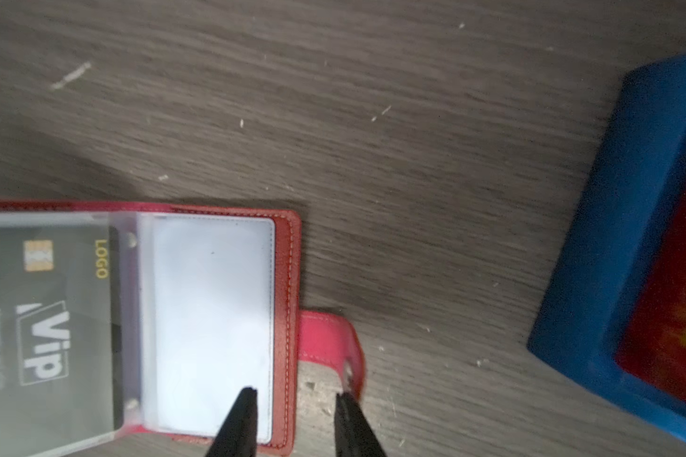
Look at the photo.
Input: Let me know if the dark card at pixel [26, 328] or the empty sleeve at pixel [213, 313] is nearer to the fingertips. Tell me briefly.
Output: The closer one is the empty sleeve.
